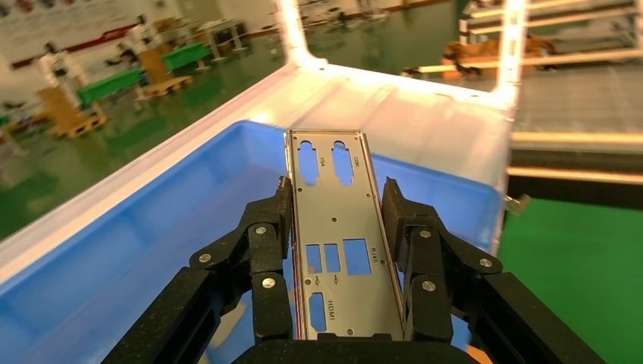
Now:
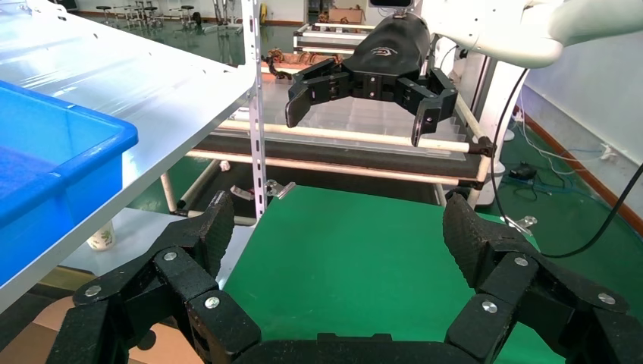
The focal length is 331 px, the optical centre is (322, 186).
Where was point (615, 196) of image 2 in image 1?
out of view
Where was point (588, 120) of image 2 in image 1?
out of view
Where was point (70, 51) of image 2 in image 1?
[341, 99]
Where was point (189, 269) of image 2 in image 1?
on the gripper
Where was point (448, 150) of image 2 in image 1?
out of view
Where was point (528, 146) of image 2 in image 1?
out of view
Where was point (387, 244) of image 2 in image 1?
out of view
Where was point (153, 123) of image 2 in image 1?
[448, 166]
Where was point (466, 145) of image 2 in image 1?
out of view
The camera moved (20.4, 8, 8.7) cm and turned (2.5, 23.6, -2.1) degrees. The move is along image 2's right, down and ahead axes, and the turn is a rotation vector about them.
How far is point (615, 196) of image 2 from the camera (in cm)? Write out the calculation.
Match in image 1: out of view, so can't triangulate
Estimated depth ≈ 232.3 cm
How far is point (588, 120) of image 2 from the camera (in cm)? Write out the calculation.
Match in image 1: out of view, so can't triangulate
Estimated depth ≈ 264.5 cm
